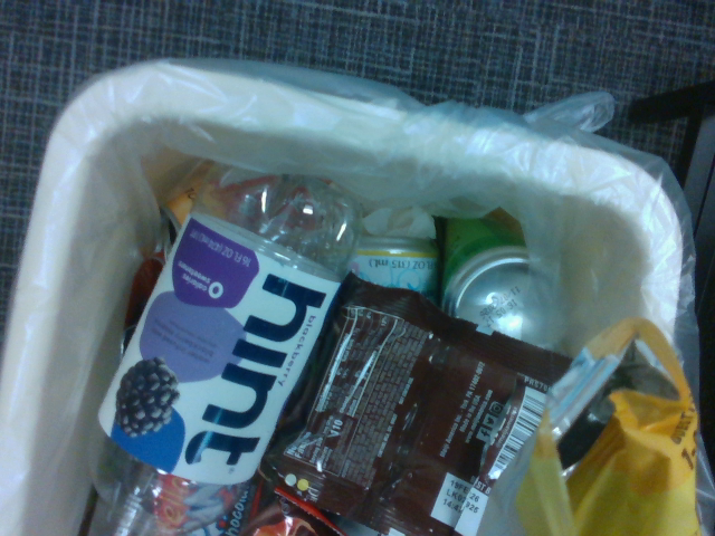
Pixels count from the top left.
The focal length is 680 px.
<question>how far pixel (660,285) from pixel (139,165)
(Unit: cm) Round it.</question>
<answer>As the crow flies, pixel (660,285) to pixel (139,165) is 18 centimeters.</answer>
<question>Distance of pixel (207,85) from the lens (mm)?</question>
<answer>In camera coordinates, pixel (207,85) has a depth of 201 millimeters.</answer>
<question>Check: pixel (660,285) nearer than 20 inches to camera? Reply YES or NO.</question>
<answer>YES</answer>
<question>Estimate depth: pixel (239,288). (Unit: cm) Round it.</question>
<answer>The range from the camera to pixel (239,288) is 23 centimeters.</answer>
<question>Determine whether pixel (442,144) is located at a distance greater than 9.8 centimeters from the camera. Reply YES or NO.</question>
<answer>YES</answer>
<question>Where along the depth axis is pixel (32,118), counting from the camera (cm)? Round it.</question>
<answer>Pixel (32,118) sits 48 centimeters from the camera.</answer>
